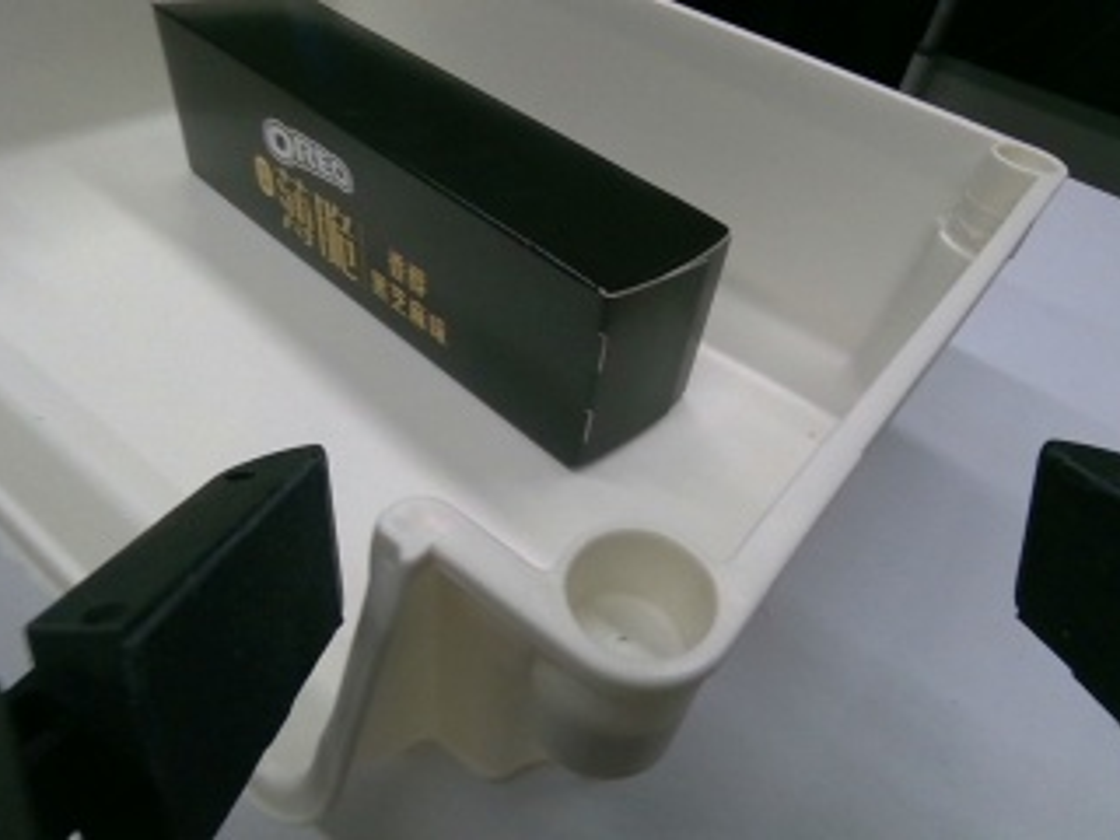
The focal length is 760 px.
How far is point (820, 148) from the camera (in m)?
0.23
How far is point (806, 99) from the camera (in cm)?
22.1
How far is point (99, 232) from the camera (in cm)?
23.1
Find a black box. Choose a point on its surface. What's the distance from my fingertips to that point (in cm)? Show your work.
Where the fingertips would meet: at (671, 464), depth: about 11.2 cm
Black box: at (449, 194), depth: about 17.6 cm
Ahead = object depth - fingertip depth = 17.6 - 11.2 = 6.4 cm
Right of the fingertips: about -4.6 cm
Down from the fingertips: about -5.9 cm
Straight-line distance = sqrt(ahead^2 + right^2 + down^2) = sqrt(6.4^2 + (-4.6)^2 + (-5.9)^2) = 9.8 cm
